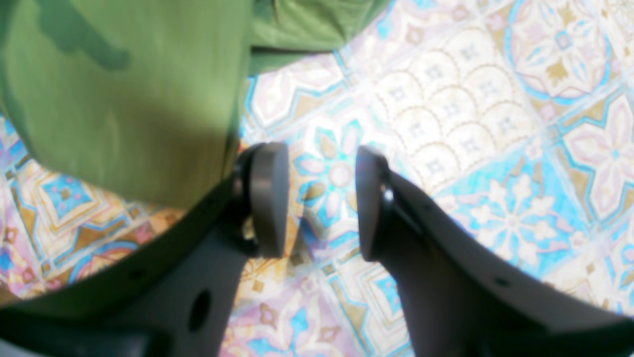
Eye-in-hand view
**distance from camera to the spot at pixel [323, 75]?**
approximately 18.4 centimetres

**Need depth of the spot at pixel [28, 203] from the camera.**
approximately 18.8 centimetres

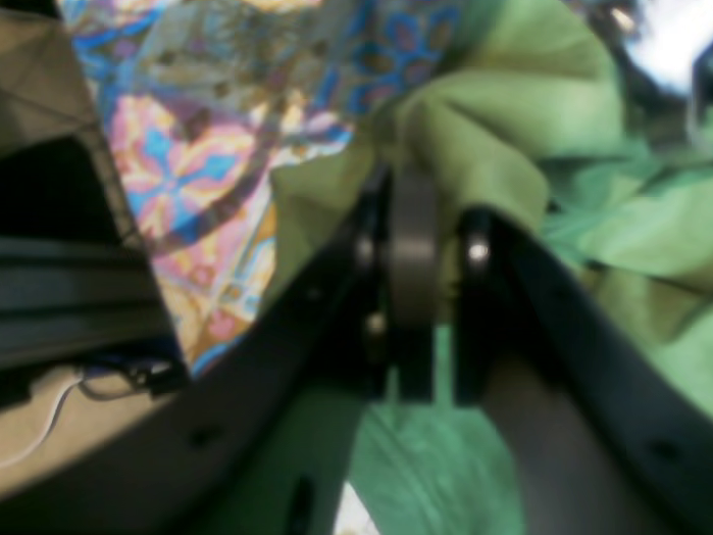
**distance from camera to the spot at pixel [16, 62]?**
approximately 110.4 centimetres

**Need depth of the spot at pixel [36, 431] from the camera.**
approximately 111.9 centimetres

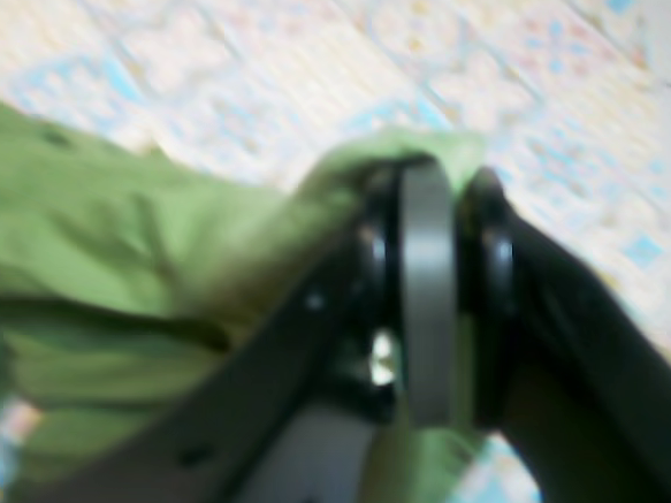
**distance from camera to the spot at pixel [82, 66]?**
approximately 51.1 centimetres

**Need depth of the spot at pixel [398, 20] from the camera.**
approximately 52.8 centimetres

